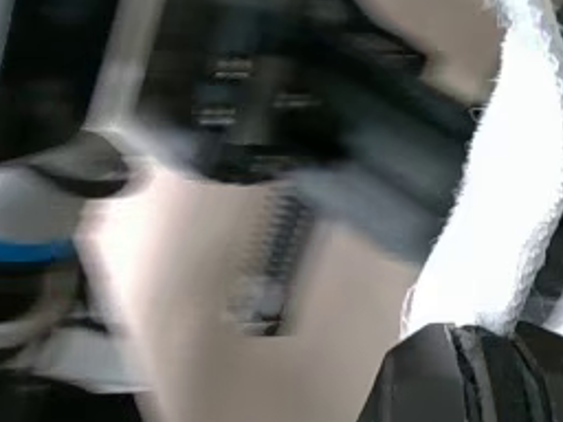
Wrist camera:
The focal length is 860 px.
the spot at pixel [238, 93] vs the spot at pixel [179, 352] nearer ... The spot at pixel [238, 93]
Euclidean the spot at pixel [304, 93]–the spot at pixel [260, 170] ... 1.9cm
depth to the spot at pixel [260, 73] ... 17.0cm
depth to the spot at pixel [260, 170] ... 18.3cm
deeper of the spot at pixel [69, 209] and the spot at pixel [304, 93] ... The spot at pixel [69, 209]
depth to the spot at pixel [201, 20] ... 17.5cm
dist the spot at pixel [69, 209] to the spot at pixel [179, 352] ... 9.5cm
